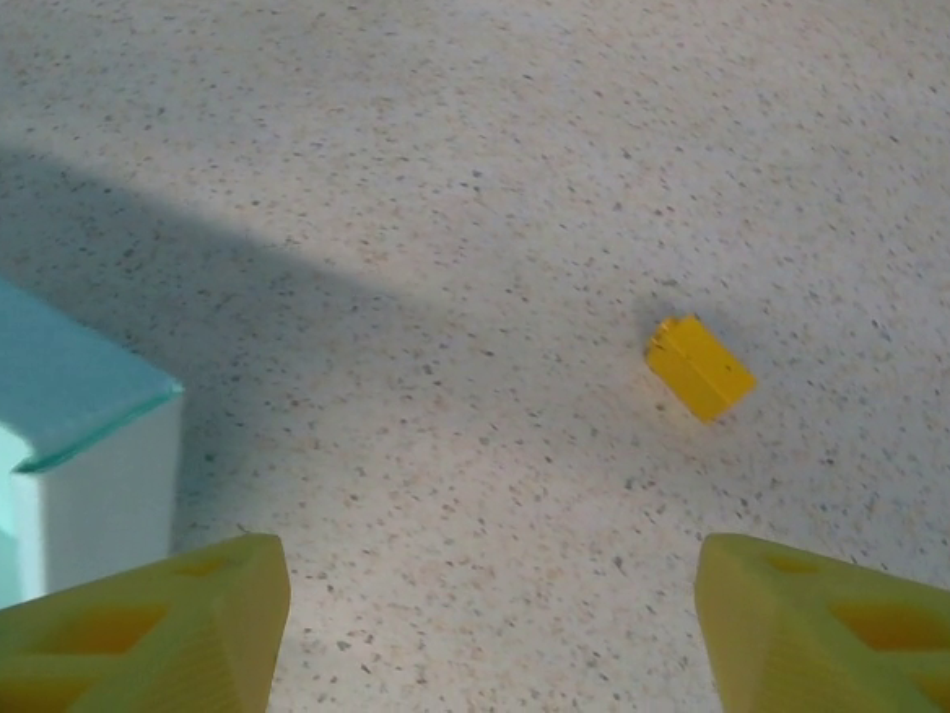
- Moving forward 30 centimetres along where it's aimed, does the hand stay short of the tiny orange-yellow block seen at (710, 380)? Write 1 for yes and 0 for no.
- 0
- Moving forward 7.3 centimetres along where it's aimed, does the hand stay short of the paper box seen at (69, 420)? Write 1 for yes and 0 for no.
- 0
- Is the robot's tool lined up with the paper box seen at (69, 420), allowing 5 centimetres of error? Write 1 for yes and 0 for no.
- 0
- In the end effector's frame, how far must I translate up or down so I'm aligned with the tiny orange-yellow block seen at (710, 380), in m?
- Move the gripper 0.06 metres down.
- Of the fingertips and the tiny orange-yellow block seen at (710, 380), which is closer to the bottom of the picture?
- The fingertips are nearer the bottom of the picture than the tiny orange-yellow block seen at (710, 380).
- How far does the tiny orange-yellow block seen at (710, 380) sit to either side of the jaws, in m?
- Should be 0.09 metres right.
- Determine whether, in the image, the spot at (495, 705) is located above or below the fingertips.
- In the image, the spot at (495, 705) is below the fingertips.
